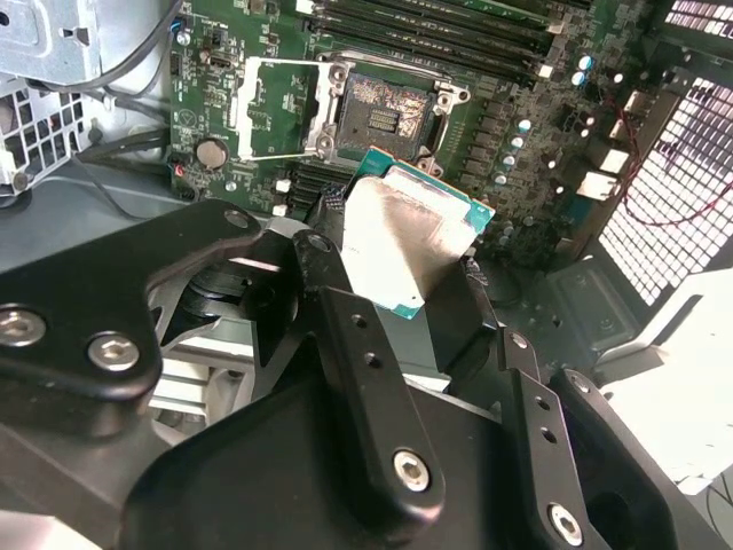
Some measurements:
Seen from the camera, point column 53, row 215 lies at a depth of 29.7 centimeters.
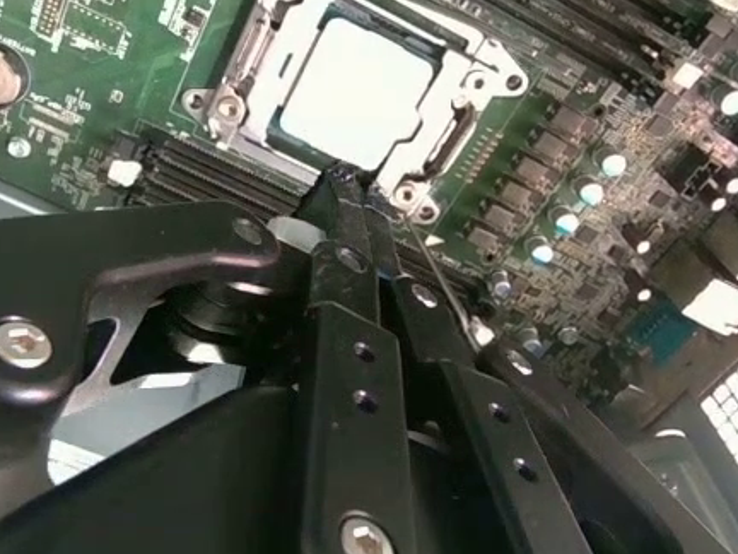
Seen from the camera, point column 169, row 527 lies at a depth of 6.3 centimeters.
